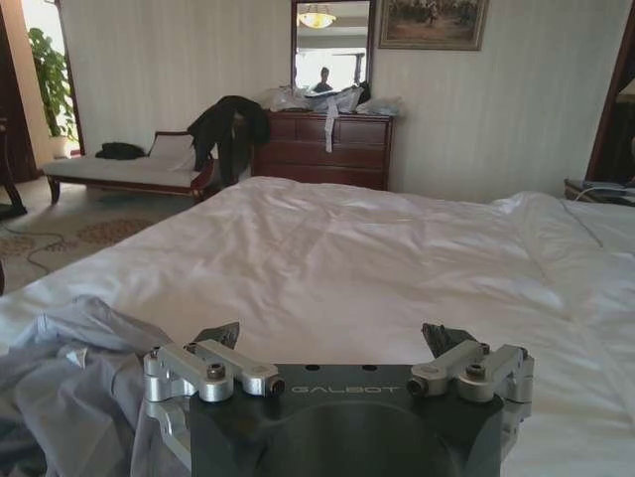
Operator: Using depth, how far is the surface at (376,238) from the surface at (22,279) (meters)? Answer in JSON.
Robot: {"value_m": 2.11}
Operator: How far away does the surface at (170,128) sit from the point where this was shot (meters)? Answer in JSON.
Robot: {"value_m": 3.95}
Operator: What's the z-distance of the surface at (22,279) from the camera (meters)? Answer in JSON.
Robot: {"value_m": 2.16}
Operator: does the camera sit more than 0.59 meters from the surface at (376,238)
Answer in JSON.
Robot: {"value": true}
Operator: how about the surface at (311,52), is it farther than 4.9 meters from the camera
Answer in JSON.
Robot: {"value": false}
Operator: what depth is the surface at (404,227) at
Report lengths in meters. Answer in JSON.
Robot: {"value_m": 1.19}
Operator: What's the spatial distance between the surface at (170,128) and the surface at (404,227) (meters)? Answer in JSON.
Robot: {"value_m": 3.45}
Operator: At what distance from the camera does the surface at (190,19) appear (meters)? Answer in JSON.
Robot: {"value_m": 3.55}
